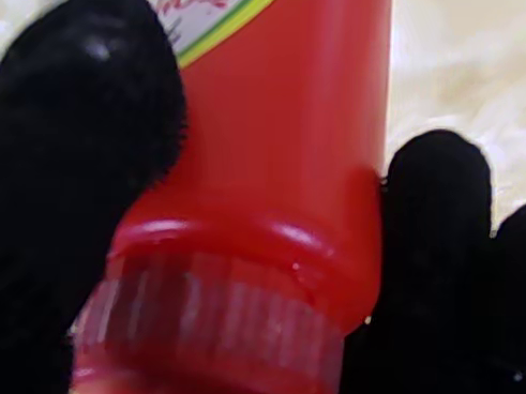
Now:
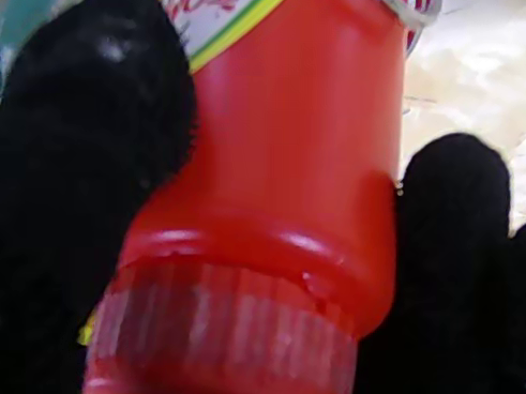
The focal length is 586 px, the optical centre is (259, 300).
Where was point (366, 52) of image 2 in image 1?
moved
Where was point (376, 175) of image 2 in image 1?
on the gripper
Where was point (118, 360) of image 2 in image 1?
on the gripper
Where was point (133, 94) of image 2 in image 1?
on the gripper
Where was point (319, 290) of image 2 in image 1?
moved
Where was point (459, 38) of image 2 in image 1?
hidden
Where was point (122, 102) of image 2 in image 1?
on the gripper
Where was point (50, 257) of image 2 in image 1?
on the gripper
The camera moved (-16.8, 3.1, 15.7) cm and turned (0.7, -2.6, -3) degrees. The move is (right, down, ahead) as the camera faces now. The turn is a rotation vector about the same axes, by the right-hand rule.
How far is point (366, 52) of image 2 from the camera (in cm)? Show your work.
Match in image 1: it moved, so can't triangulate
Depth by eye: about 10.7 cm
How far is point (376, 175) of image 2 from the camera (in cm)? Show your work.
Match in image 1: it moves with the camera, so can't triangulate
Depth by eye: about 10.4 cm
